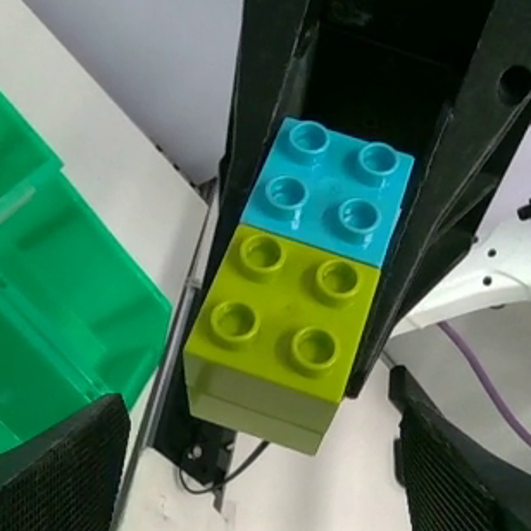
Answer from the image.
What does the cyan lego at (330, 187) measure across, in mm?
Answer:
I'd say 31mm.
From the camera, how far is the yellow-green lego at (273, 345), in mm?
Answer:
It's roughly 129mm from the lens.
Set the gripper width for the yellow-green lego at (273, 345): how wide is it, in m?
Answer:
Looks like 0.031m.
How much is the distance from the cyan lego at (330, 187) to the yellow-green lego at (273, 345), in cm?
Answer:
Estimated: 3.9cm.
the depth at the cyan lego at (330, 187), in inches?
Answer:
5.7in from the camera.
